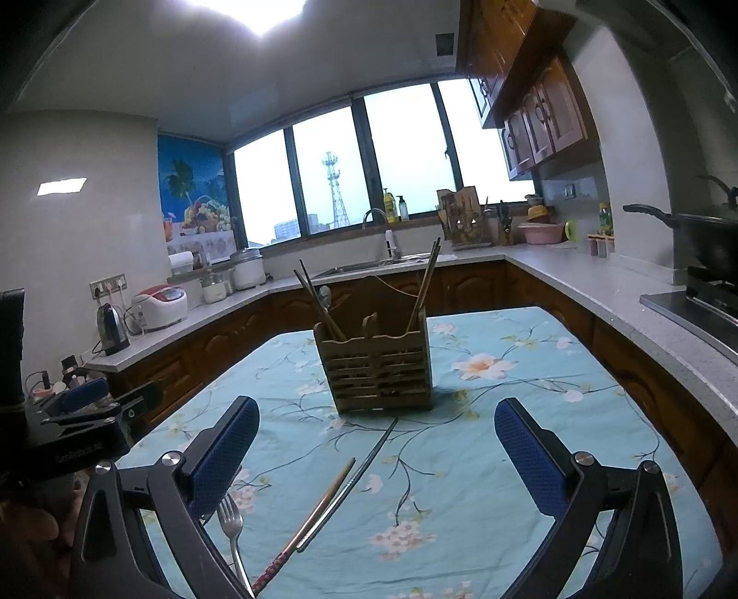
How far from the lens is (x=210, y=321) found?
1.228 m

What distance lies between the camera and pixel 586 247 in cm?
101.5

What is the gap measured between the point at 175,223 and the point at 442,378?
2160mm

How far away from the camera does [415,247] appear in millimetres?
1987

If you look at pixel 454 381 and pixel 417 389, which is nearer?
pixel 417 389

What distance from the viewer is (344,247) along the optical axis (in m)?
2.114

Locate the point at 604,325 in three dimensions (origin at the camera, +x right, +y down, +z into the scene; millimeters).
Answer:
(486, 19, 458)

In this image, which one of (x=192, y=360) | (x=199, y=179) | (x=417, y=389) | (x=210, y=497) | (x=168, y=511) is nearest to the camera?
(x=168, y=511)

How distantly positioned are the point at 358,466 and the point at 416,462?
66mm

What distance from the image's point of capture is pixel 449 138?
183.8cm

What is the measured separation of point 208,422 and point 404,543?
39.5 centimetres

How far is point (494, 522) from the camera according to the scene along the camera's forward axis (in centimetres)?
18.2

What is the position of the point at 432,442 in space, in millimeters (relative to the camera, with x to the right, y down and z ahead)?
(69, 149, 309)

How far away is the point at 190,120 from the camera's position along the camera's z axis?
1.460 m

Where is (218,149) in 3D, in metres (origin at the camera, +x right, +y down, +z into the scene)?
(-1.483, -1.590, 2.059)

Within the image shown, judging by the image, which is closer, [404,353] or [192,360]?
[404,353]

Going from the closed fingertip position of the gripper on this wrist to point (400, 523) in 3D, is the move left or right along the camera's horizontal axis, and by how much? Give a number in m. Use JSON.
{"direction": "right", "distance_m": 0.022}

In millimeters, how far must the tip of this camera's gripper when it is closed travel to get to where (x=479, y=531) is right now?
178

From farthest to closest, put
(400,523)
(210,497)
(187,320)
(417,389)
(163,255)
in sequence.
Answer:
(163,255) > (187,320) > (417,389) > (400,523) > (210,497)

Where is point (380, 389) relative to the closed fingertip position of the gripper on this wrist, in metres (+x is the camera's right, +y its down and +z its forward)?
(0.007, 0.064, 0.255)

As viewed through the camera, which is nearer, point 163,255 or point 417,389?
point 417,389

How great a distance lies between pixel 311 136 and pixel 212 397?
2.330m

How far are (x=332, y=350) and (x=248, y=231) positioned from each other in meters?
2.475

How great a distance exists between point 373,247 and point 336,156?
34.41 inches

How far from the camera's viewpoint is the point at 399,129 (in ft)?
6.277

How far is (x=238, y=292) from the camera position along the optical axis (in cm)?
186.1

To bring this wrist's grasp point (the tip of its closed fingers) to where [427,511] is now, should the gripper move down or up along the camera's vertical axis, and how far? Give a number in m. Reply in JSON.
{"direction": "down", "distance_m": 0.144}
